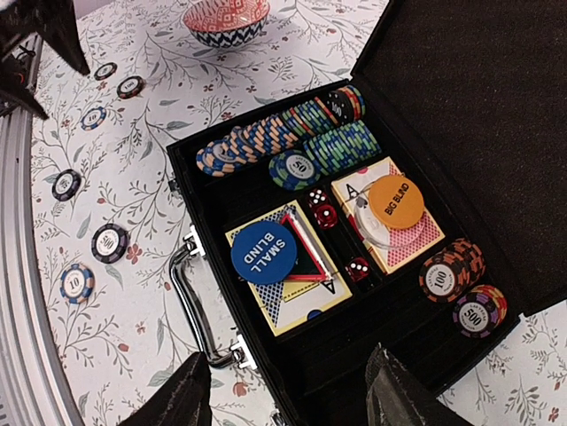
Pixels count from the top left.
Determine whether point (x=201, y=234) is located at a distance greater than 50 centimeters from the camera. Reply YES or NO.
NO

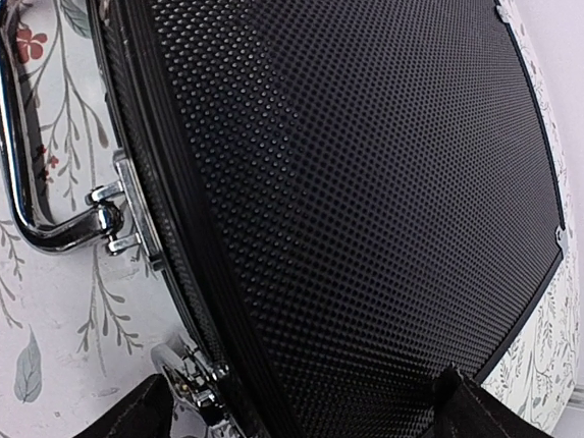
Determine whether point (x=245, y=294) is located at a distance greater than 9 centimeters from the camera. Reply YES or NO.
NO

